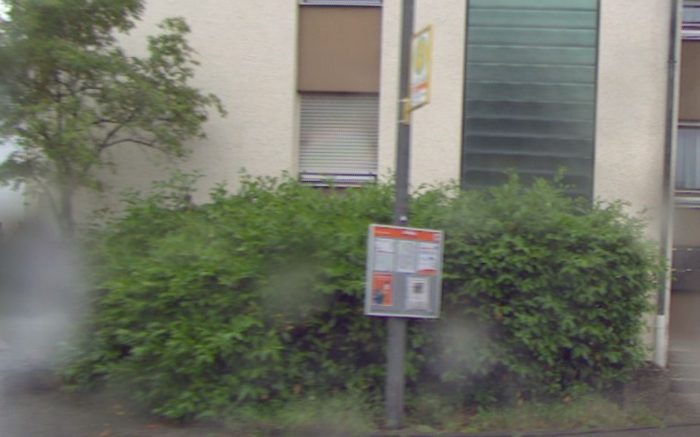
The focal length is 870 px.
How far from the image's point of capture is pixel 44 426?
8.37 meters

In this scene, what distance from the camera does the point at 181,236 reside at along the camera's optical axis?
10.1 meters

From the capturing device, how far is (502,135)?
13194mm

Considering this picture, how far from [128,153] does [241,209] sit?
4763 mm

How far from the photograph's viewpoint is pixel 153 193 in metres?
14.1

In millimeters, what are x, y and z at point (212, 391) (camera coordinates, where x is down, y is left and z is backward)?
(1647, 1331, -8652)

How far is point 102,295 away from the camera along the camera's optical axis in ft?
31.5

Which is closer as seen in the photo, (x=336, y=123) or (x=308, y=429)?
(x=308, y=429)

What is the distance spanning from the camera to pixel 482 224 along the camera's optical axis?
9.64 meters

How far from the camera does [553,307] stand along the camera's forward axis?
937 centimetres

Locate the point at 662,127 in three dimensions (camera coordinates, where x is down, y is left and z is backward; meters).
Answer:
(-1.31, -4.59, -12.46)

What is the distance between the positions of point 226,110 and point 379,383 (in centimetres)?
616

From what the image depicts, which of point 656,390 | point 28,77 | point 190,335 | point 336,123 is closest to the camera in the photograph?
point 190,335

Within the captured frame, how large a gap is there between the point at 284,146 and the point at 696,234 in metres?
6.84

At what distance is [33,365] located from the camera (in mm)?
10779

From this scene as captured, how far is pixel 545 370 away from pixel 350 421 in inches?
97.2

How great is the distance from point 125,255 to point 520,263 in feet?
14.7

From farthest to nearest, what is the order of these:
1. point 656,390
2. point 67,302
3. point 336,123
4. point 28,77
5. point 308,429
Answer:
point 336,123 → point 28,77 → point 67,302 → point 656,390 → point 308,429

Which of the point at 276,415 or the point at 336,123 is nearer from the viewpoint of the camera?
the point at 276,415

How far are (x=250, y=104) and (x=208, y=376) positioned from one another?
5.97 m

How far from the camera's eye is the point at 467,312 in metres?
9.51

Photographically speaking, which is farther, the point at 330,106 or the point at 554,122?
the point at 330,106

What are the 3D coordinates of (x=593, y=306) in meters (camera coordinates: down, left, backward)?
(0.95, -2.76, -9.53)
